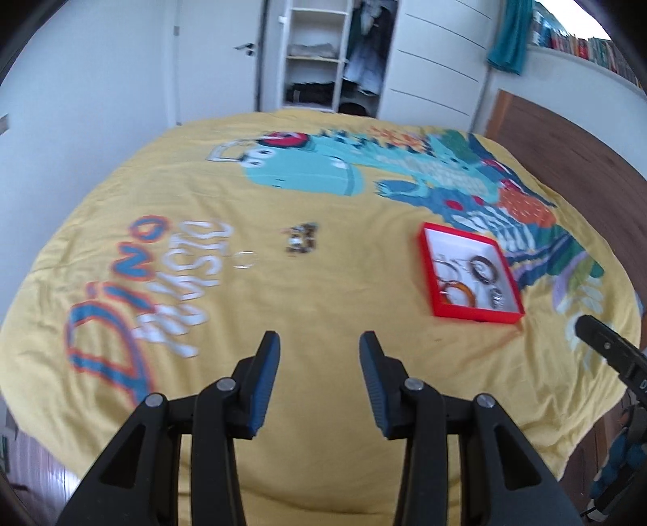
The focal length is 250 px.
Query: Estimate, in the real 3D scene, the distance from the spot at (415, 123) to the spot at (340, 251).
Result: 1514 mm
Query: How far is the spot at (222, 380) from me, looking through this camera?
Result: 77 mm
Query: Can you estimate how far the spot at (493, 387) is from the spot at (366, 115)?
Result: 2069 mm
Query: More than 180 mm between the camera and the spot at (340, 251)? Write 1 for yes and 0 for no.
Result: 1
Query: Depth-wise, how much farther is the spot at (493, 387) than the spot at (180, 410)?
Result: 216 mm
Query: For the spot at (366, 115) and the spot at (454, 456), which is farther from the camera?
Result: the spot at (366, 115)
